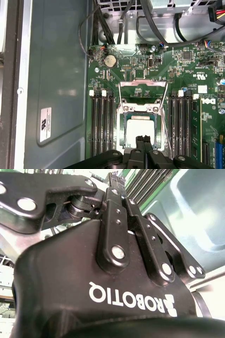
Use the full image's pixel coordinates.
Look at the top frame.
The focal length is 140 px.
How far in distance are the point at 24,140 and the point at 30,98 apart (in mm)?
33

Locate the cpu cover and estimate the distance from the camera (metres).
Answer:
(142, 83), 0.171 metres

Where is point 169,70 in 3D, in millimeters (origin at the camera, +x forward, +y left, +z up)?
(221, -93, 27)

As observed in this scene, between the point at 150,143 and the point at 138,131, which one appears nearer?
the point at 150,143

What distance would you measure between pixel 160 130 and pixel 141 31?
0.170 meters

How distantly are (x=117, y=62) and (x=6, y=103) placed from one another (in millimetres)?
171

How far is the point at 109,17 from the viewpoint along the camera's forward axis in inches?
10.21

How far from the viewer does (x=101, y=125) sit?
23.2 cm

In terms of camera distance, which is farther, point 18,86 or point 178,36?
point 178,36

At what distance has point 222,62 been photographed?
210 millimetres

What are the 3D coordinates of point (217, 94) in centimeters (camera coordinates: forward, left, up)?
(20.9, -16.0, -1.1)

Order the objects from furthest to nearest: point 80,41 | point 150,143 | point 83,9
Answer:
point 83,9, point 80,41, point 150,143

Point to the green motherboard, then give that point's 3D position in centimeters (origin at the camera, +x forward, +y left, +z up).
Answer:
(140, 67), at (22.8, -4.8, 3.2)

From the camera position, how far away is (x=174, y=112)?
21.4 centimetres

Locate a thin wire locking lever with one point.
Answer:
[166, 129]

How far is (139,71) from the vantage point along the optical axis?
0.748 feet

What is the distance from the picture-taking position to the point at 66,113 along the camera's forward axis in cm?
17.2

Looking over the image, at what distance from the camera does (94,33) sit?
10.21 inches

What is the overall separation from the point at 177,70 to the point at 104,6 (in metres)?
0.159

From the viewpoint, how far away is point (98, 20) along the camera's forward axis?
259 mm
